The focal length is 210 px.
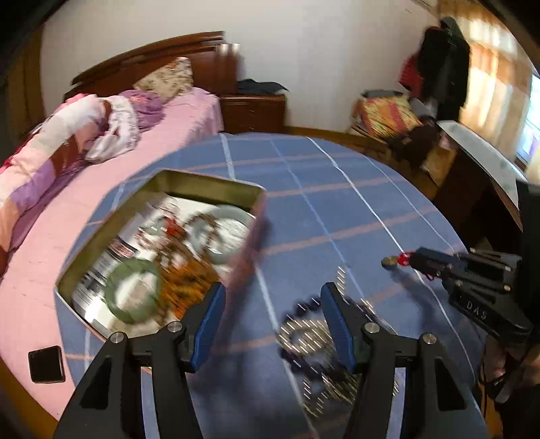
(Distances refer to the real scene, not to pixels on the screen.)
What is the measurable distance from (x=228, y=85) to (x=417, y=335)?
182.5 cm

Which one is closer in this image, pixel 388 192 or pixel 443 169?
pixel 388 192

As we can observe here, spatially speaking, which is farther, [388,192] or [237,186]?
[388,192]

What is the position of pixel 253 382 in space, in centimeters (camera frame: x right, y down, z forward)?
(-1.4, 11.4, 12.9)

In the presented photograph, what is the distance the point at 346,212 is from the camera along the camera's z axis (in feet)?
0.890

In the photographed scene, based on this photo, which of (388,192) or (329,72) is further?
(329,72)

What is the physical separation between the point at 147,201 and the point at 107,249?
0.085m

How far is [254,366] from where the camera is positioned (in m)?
0.139

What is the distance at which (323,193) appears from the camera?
29.4 cm

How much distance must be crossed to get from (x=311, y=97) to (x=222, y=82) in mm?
872

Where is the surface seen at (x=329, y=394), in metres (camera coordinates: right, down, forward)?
(0.044, 0.124, 0.121)

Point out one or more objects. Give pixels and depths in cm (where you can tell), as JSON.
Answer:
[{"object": "pendant", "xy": [393, 261], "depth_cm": 20.2}, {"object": "black phone", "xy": [46, 364]}]

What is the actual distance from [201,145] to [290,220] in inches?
9.39

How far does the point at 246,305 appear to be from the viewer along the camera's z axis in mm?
177

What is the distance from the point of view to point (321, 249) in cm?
22.6

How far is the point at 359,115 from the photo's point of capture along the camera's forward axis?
48.31 inches

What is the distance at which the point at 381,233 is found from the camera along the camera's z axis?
0.817 ft

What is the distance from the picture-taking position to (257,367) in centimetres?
13.9
